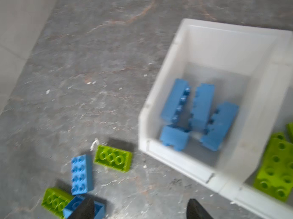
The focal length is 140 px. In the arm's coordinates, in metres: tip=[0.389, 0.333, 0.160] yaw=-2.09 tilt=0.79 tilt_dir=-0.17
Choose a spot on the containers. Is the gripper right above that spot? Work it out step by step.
Containers: at (232, 30)
Spot straight below the gripper: (169, 180)
Error right in the picture ≈ 0.094 m
Error up in the picture ≈ 0.168 m
Picture right, in the arm's axes = (cos(yaw), sin(yaw)) = (cos(-2.09), sin(-2.09)) = (-0.496, -0.868)
Picture up, in the arm's axes = (-sin(yaw), cos(yaw)) = (0.868, -0.496)
Move = error right × picture right + error up × picture up = 0.094 × (-0.496, -0.868) + 0.168 × (0.868, -0.496) = (0.099, -0.165) m
Goal = tip + move = (0.389, 0.333) + (0.099, -0.165) = (0.488, 0.168) m
Length of the move = √(0.099² + (-0.165)²) = 0.192 m
Lined up (within 0.02 m)? 0.192 ≥ 0.02, so no
